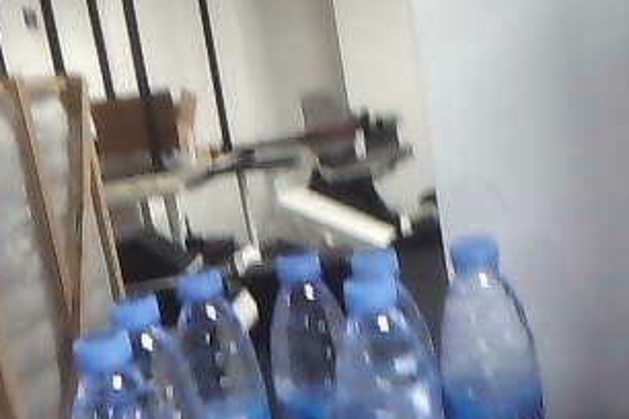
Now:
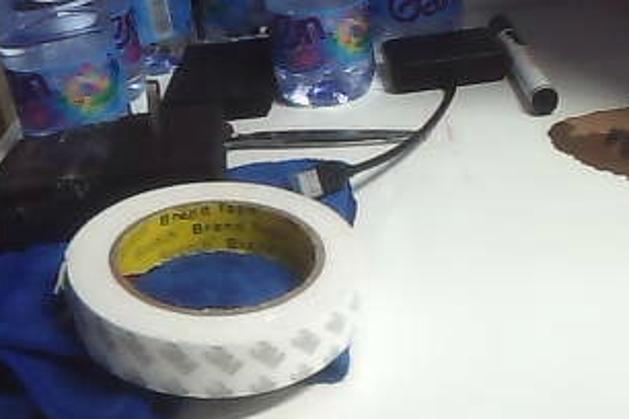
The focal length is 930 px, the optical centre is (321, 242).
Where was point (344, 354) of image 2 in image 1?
out of view
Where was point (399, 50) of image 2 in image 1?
out of view
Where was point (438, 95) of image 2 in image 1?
out of view
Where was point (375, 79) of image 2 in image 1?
out of view
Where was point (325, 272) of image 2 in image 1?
out of view
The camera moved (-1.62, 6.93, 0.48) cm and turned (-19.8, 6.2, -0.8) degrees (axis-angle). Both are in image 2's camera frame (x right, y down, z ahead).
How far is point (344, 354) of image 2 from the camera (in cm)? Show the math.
Same point in image 1: out of view, so can't triangulate
Depth by eye ~ 36.9 cm
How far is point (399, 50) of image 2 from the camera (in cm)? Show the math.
Same point in image 1: out of view, so can't triangulate
Depth by eye ~ 61.5 cm
